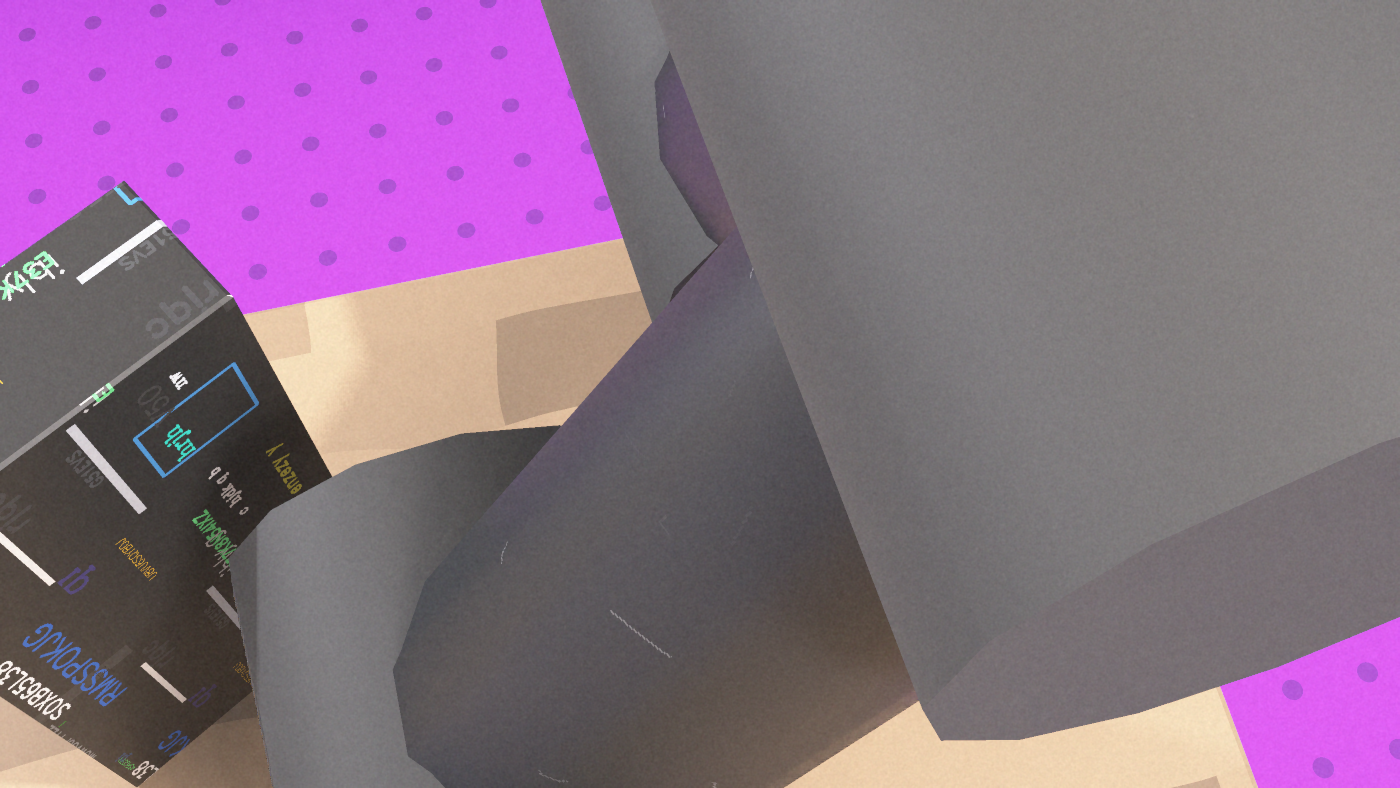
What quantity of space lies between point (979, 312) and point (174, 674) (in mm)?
313

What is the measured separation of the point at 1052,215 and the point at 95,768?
0.376 meters

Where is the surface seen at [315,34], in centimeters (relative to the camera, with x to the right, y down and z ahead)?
(-33.2, -31.0, 140.5)

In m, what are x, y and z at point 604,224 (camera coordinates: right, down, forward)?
(-0.077, -0.137, 1.319)

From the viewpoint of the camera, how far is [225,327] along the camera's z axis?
325 mm

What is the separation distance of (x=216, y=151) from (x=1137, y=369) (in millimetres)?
1300

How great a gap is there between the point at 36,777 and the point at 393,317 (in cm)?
16.7

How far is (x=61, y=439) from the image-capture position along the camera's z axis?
1.022 ft

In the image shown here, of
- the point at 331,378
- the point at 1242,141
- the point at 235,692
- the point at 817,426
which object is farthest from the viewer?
the point at 331,378

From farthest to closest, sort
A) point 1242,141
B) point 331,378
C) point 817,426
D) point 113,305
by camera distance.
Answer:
point 331,378
point 113,305
point 817,426
point 1242,141

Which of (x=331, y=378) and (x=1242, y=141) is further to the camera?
(x=331, y=378)

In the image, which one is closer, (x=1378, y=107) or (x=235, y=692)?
(x=1378, y=107)

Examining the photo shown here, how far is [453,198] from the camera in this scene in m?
1.331

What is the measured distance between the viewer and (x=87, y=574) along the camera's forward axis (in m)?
0.352

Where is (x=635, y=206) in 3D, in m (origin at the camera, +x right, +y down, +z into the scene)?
(-0.014, -0.041, 0.358)

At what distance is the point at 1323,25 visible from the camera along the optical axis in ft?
0.509

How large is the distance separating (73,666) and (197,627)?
0.037m

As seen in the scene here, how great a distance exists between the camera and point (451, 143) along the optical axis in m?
1.355

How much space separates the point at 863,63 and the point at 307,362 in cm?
36.0

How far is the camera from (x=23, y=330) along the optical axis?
31.7cm

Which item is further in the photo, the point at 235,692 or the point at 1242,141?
the point at 235,692

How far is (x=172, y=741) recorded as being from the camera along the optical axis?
44.2 cm

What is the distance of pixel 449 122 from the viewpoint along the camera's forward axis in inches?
53.69
